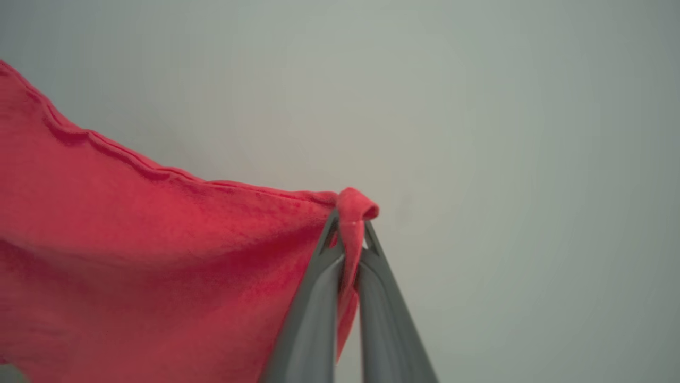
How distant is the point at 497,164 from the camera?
1.053 ft

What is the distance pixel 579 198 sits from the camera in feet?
0.992

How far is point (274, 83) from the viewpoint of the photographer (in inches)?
14.27

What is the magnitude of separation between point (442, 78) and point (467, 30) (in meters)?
0.069

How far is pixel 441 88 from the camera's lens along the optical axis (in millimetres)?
326

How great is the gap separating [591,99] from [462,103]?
0.505ft

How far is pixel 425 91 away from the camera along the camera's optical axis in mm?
329

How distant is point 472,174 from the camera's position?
0.330m

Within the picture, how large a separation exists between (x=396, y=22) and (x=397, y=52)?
0.038 m

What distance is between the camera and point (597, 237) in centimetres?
30.2

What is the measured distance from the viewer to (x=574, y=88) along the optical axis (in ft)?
1.000

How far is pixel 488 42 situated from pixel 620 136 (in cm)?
19.7

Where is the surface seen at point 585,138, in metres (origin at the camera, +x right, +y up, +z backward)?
(0.297, 0.063, -0.301)

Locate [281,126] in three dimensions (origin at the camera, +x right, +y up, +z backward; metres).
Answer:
(-0.080, 0.092, -0.373)

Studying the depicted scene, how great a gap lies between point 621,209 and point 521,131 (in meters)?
0.152

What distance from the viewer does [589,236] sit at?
11.95 inches

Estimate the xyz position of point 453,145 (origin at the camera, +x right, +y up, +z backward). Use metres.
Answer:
(0.148, 0.058, -0.330)

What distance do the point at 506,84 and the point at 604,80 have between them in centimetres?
12.6
